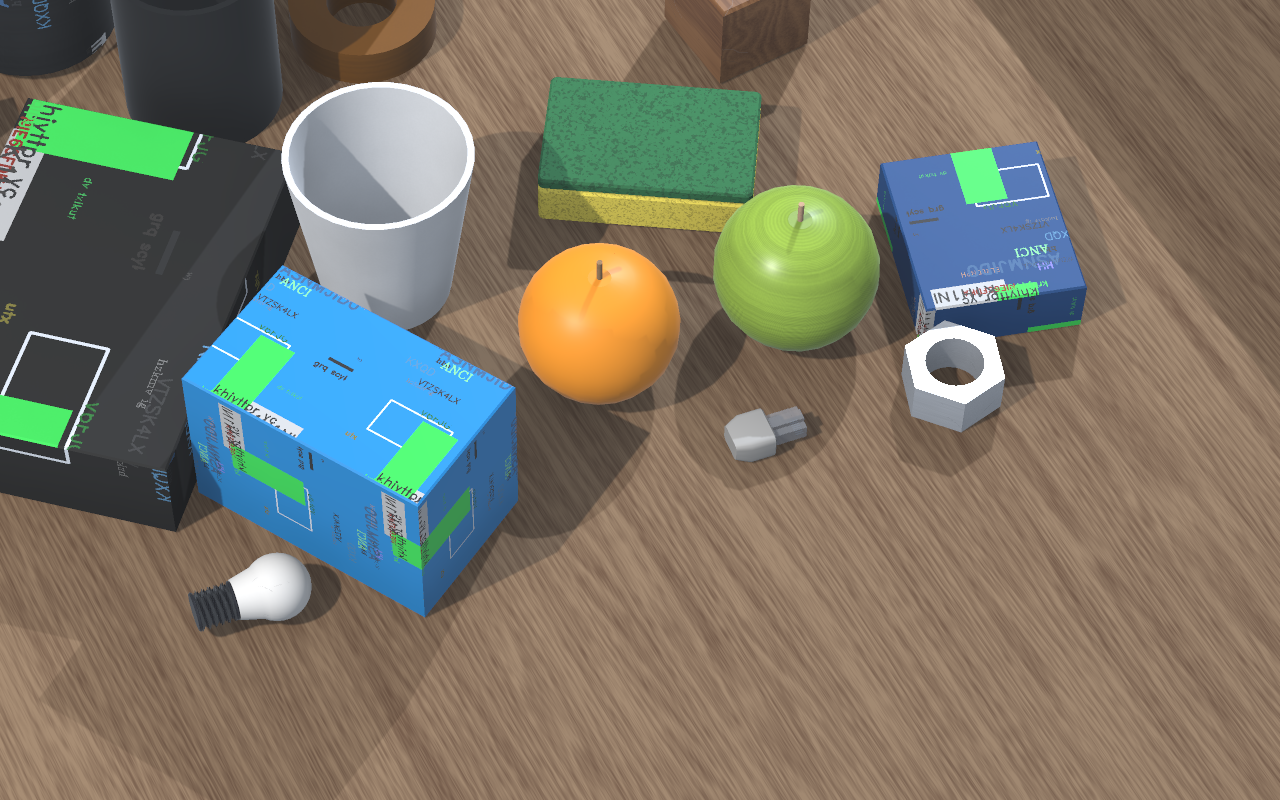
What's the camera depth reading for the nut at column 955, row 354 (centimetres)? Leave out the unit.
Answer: 150
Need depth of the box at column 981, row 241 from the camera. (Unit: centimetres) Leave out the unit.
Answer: 152
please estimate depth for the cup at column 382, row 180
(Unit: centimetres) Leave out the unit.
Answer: 152
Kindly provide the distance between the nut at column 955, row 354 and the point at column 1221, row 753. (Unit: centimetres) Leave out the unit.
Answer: 21
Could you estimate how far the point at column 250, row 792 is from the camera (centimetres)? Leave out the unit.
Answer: 138
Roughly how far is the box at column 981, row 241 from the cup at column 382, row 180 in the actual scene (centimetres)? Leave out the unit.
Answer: 26
